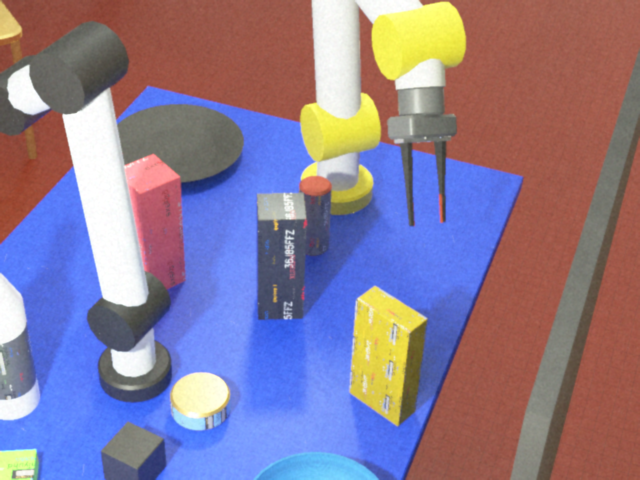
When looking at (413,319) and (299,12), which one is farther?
(299,12)

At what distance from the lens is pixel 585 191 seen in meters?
3.63

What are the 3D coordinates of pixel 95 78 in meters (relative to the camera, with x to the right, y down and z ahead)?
(-0.261, -0.188, 1.322)

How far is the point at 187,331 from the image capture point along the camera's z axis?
5.733 ft

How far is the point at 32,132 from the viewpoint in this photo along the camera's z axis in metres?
3.60

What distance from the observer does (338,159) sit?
1931mm

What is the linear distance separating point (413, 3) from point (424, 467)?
1410 millimetres

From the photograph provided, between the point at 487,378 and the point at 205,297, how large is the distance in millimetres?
1363

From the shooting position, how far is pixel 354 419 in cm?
162.3

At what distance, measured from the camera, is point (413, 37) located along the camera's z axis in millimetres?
1636

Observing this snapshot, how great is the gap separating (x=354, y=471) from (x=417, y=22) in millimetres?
644

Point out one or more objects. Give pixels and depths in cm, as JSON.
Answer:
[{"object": "can", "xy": [317, 213], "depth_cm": 183.1}, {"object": "box", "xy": [158, 218], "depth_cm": 171.9}]

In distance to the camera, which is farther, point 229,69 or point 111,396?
point 229,69

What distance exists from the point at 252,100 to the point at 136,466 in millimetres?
2616

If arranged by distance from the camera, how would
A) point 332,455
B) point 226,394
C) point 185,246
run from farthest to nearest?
point 185,246 > point 226,394 > point 332,455

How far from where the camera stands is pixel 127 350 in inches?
61.51

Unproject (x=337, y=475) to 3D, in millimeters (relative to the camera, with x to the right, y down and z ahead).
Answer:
(23, 312, 1509)

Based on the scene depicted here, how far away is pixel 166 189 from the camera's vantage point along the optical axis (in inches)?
66.82
